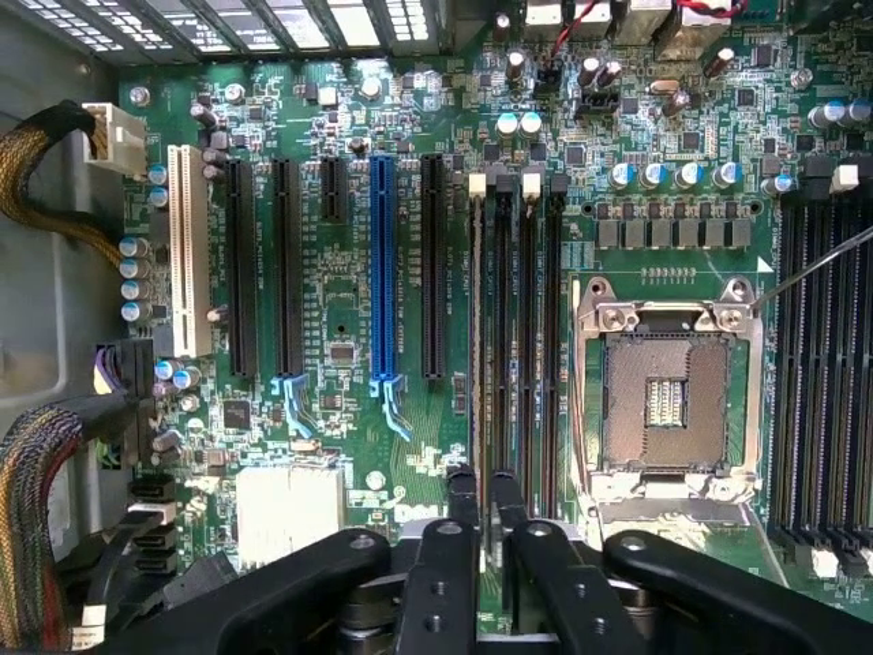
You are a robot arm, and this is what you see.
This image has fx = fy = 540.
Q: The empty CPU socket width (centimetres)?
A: 4.9
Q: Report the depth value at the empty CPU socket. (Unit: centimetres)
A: 22.0
